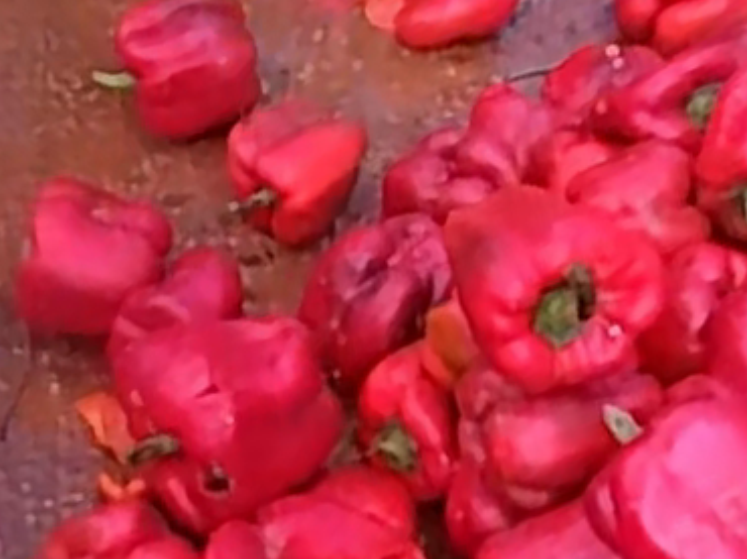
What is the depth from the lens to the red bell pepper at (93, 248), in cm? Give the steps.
Opposite edges: (104, 189), (55, 337)
Physical span across the view ≈ 8.7 cm
Apparent span = √((104 − 55)² + (337 − 189)²) = 156 px
Focal length ≈ 1370 px
Depth = focal length × physical span ÷ apparent span = 1370 × 8.7 ÷ 156 = 76.4 cm
